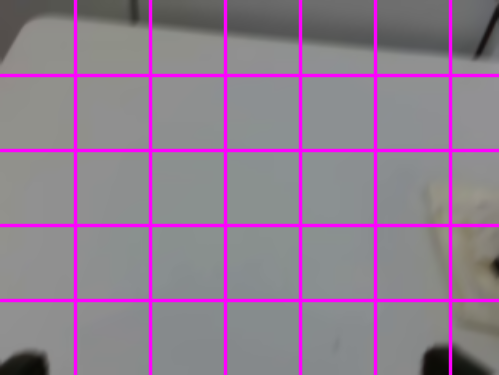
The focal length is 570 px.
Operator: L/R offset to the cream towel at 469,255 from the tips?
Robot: 18.9 centimeters to the right
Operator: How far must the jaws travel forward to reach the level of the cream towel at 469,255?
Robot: roughly 29.5 centimeters
